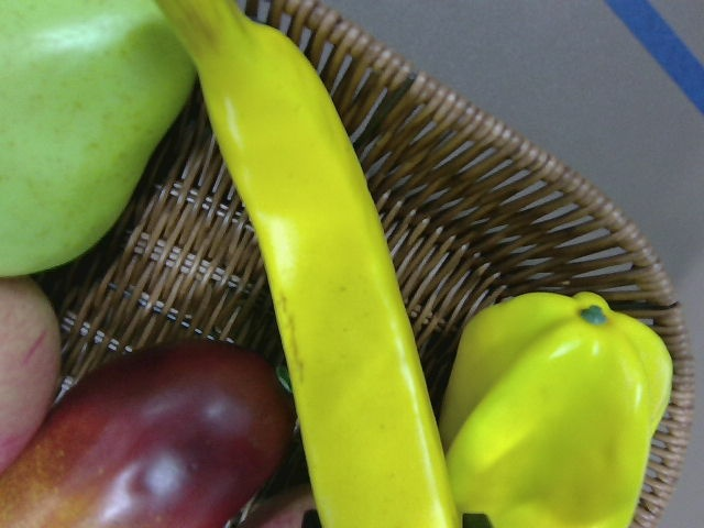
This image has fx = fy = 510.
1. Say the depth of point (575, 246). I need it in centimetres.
about 17.1 centimetres
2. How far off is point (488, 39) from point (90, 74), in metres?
about 0.124 metres
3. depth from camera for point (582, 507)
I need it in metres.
about 0.136 metres
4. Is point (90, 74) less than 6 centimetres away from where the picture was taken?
no
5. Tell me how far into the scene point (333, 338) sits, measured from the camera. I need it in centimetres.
about 12.3 centimetres
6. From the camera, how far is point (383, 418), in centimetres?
about 12.3 centimetres
